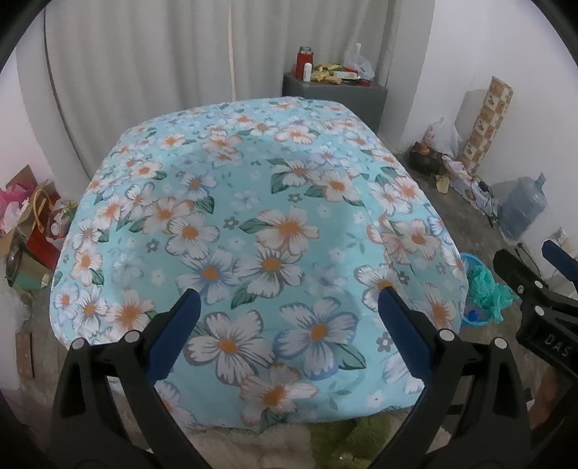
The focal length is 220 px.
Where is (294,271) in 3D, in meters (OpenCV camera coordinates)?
(0.004, 0.041, 0.217)

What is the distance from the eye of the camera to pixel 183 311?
0.087 meters

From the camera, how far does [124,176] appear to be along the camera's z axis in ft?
0.984

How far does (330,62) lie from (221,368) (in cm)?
152.6

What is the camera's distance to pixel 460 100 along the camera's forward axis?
40.80 inches

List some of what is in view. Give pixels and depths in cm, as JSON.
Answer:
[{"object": "floral sheet", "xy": [253, 235], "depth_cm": 24.1}]

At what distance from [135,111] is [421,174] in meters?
1.711

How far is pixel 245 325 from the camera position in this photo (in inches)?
6.68

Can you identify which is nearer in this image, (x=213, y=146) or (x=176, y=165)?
(x=176, y=165)

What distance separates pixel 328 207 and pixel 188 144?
0.943 ft

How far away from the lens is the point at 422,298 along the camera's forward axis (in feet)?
0.656

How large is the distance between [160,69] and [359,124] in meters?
1.052

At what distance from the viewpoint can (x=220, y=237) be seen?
9.33 inches

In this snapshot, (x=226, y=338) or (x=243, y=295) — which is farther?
(x=243, y=295)

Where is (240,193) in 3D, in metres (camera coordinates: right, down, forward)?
(-0.065, -0.047, 0.280)

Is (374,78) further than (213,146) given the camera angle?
Yes

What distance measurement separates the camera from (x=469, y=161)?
1062 millimetres

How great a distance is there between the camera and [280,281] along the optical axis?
0.209m
